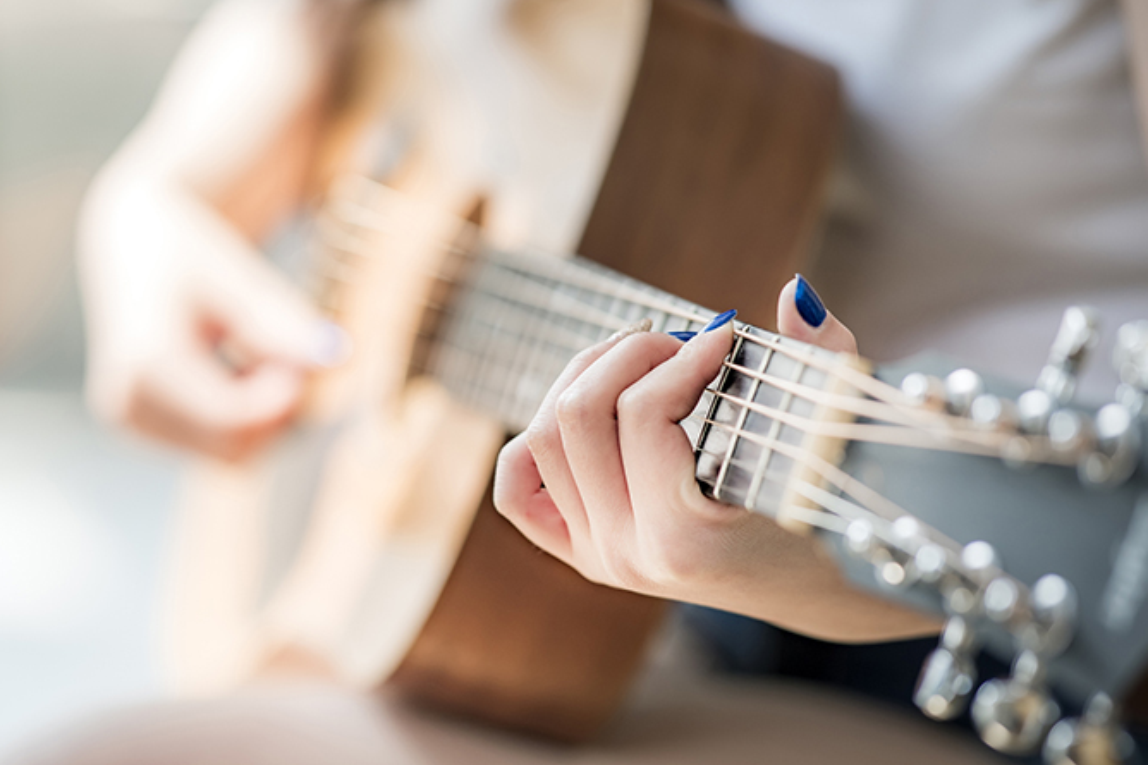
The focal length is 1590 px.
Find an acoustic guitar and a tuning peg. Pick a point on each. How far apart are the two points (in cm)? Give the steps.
Acoustic guitar: at (427, 454), depth ~ 78.3 cm
Tuning peg: at (1088, 750), depth ~ 44.1 cm
Difference across the image ~ 19.4 cm
Depth difference = 78.3 - 44.1 = 34.2 cm
Distance = sqrt(difference across the image**2 + depth difference**2) = sqrt(19.4**2 + 34.2**2) = 39.3 cm
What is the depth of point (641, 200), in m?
0.68
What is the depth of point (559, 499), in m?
0.43
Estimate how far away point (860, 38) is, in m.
0.71
